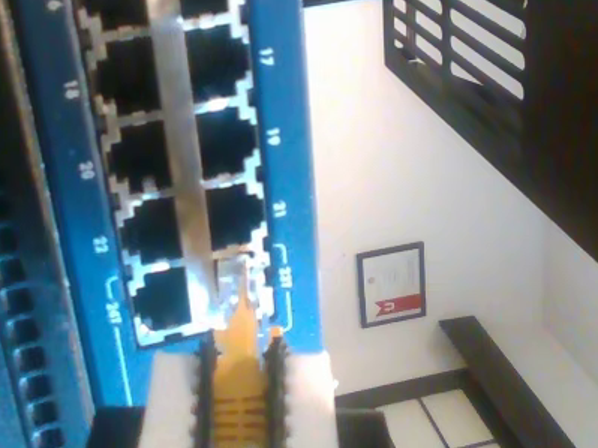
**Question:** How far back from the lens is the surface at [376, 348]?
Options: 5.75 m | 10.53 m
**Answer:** 5.75 m

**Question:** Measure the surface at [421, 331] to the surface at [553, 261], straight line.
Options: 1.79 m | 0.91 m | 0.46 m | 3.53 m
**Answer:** 0.91 m

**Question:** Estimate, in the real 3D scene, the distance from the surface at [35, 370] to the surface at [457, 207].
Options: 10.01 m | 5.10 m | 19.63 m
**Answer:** 5.10 m

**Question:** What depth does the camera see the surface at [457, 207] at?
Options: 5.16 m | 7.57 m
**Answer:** 5.16 m

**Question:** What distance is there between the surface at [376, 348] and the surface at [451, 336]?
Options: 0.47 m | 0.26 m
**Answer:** 0.47 m

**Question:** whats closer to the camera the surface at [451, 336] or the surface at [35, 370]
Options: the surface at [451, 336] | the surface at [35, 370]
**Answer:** the surface at [35, 370]

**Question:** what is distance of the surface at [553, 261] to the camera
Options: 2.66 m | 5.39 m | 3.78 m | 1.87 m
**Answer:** 5.39 m

